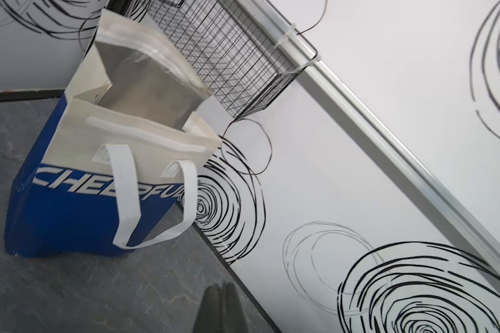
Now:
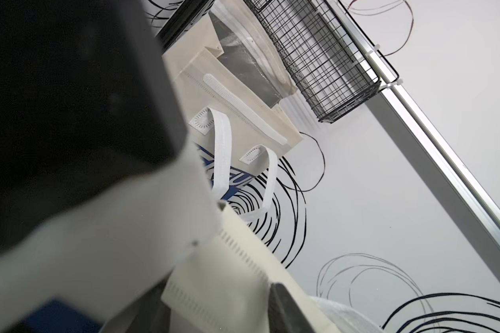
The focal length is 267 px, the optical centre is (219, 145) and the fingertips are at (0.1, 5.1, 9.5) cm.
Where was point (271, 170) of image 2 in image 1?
[187, 183]
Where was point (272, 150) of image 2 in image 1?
[190, 161]
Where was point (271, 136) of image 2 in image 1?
[185, 150]
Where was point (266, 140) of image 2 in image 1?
[180, 154]
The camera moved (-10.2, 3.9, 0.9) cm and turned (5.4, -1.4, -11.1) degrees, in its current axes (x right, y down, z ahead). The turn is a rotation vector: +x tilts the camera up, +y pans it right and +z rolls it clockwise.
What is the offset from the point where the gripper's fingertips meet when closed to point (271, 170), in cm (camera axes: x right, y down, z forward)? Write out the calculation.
Same point in image 1: (187, 183)
Lens distortion: small
Corrected for the turn = (187, 183) rotated by (-5.4, 1.4, 11.1) degrees = (184, 202)
Parallax in x = 184 - 271 = -87 px
Pixels from centre = 184 - 219 = -35 px
Depth = (focal length · move right - pixels from centre · move ahead) / parallax = (267 · (-10.2) - (-35) · 0.9) / (-87) = (-2723.4 - (-31.5)) / (-87) = -2691.9 / (-87) = 30.9 cm
Right of the camera = (x - centre x) · depth / focal length = (271 - 219) · 30.9 / 267 = 6.0 cm
Down from the camera = (y - centre y) · depth / focal length = (170 - 145) · 30.9 / 267 = 2.9 cm
From the fingertips = (right, down, depth) - fingertips = (6.0, 2.9, 30.9) - (0.1, 5.1, 9.5) = (5.9, -2.2, 21.4) cm
If I closed now, would that point be between the fingertips? no
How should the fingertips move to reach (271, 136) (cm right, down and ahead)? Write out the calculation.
Same point in image 1: (185, 150)
Lens distortion: small
Corrected for the turn = (185, 150) rotated by (-5.4, 1.4, 11.1) degrees = (189, 169)
Parallax in x = 189 - 271 = -82 px
Pixels from centre = 189 - 219 = -30 px
Depth = (focal length · move right - pixels from centre · move ahead) / parallax = (267 · (-10.2) - (-30) · 0.9) / (-82) = (-2723.4 - (-27)) / (-82) = -2696.4 / (-82) = 32.9 cm
Right of the camera ≈ 6.4 cm
Down from the camera ≈ -0.9 cm
From the fingertips = (right, down, depth) - fingertips = (6.4, -0.9, 32.9) - (0.1, 5.1, 9.5) = (6.3, -6.0, 23.4) cm
If I closed now, would that point be between the fingertips? no
